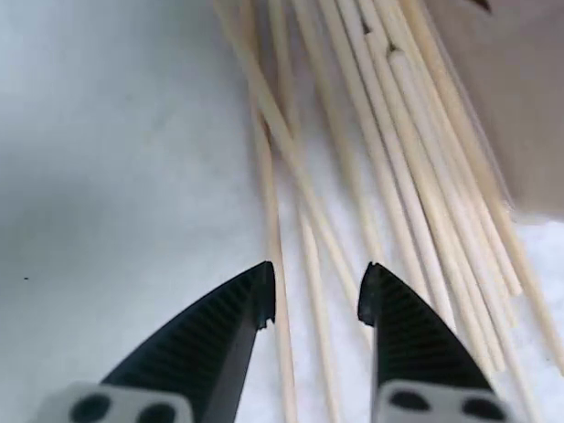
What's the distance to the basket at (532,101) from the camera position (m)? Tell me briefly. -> The distance from the camera to the basket at (532,101) is 0.122 m.
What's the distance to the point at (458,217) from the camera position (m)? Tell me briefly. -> The distance from the camera to the point at (458,217) is 0.155 m.
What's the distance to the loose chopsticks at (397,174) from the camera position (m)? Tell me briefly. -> The distance from the camera to the loose chopsticks at (397,174) is 0.152 m.
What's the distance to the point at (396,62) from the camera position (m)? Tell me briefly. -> The distance from the camera to the point at (396,62) is 0.146 m.
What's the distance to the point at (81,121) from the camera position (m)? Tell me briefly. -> The distance from the camera to the point at (81,121) is 0.144 m.
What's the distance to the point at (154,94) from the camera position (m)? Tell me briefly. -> The distance from the camera to the point at (154,94) is 0.144 m.
